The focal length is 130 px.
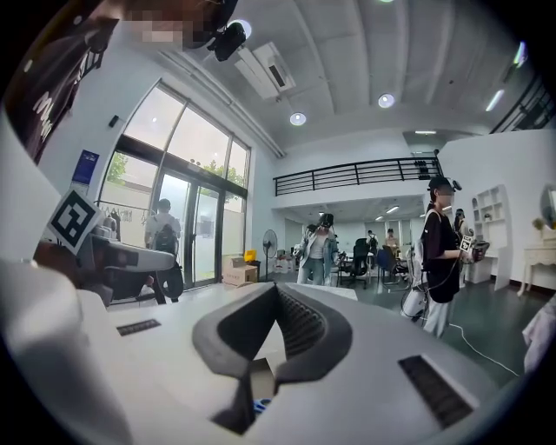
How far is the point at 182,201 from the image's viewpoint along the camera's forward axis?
230.4 centimetres

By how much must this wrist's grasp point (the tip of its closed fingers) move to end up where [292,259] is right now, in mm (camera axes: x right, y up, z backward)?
(516, -1429, -4604)

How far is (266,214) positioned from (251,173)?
57.27 inches

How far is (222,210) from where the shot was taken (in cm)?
317.6

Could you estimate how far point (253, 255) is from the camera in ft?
11.526

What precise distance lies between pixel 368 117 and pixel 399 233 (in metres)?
5.625

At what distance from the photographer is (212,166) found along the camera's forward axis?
3.024 m

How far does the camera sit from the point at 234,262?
2.835 m

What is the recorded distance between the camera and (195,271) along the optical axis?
239.4cm

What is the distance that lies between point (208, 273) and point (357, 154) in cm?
553.4

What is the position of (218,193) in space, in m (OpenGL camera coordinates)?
(-1.534, 0.669, -3.123)

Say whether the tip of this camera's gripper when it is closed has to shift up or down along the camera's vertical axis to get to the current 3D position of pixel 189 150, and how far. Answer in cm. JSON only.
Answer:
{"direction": "up", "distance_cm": 163.4}

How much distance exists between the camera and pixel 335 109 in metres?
3.687

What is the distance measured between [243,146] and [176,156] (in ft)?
8.043

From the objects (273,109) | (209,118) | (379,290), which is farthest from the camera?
(273,109)

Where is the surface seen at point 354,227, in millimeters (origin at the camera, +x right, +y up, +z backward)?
(3928, -397, -6159)

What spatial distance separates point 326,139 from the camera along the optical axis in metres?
4.294

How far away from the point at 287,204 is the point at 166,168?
3.598 m

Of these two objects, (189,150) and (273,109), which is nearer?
(189,150)

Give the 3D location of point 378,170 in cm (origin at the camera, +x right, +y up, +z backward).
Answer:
(308.8, 151.3, -332.8)

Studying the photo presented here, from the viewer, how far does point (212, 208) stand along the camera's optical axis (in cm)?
294.5

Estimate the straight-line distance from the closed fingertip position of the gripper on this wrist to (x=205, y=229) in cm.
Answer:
311.9

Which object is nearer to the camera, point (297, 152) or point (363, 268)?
point (363, 268)

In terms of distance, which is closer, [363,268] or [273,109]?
[363,268]

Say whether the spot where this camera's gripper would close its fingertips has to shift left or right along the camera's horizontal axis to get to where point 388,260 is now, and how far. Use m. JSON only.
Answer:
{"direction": "right", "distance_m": 2.322}

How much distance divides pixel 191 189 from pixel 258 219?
2127 mm

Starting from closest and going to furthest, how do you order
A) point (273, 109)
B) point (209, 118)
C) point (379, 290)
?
point (379, 290) → point (209, 118) → point (273, 109)
